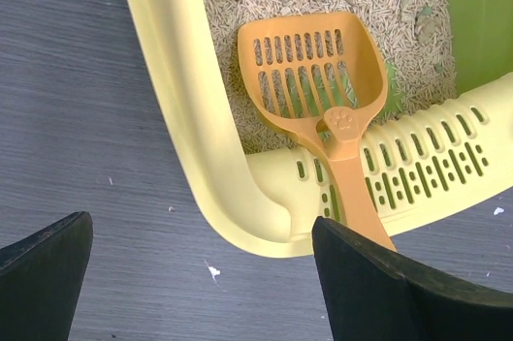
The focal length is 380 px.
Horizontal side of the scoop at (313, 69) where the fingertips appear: left
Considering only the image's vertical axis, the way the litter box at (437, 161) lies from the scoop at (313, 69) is down.
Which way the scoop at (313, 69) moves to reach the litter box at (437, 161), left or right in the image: right.
